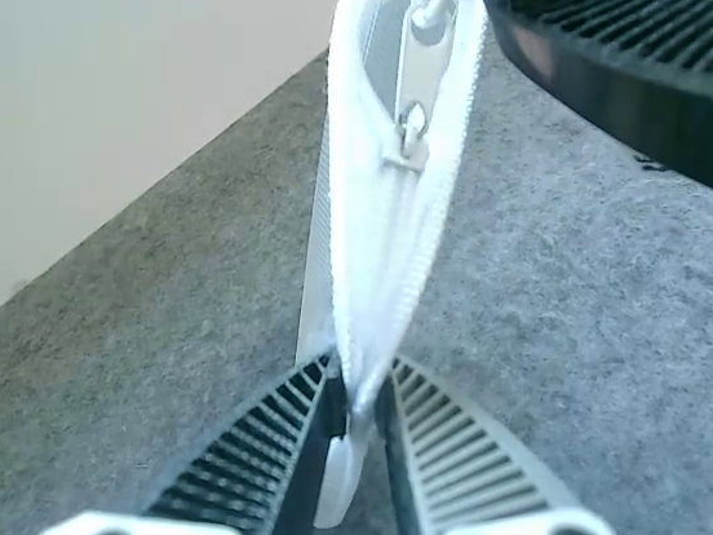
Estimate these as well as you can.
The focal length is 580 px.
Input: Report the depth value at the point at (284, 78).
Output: 20.4 inches.
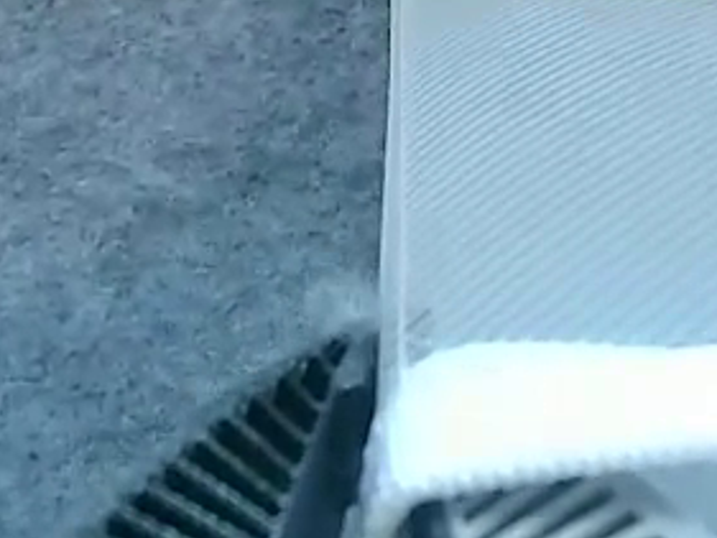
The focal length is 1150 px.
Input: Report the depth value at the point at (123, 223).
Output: 10.5 inches.
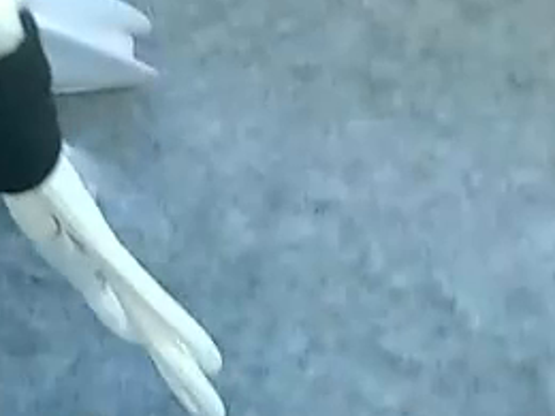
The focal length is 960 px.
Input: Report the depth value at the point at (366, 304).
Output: 10.4 inches.
